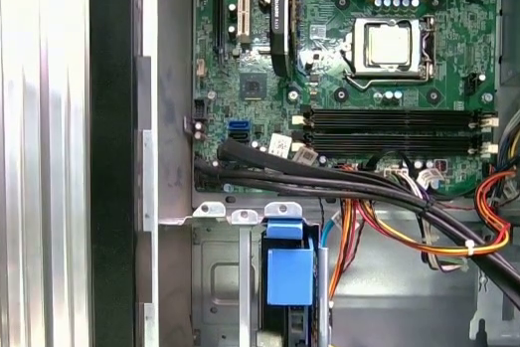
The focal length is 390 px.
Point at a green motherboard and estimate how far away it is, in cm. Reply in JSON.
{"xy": [238, 84], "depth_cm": 32.2}
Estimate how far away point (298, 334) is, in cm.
18.9
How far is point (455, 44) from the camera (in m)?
0.319
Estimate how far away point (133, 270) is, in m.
0.168
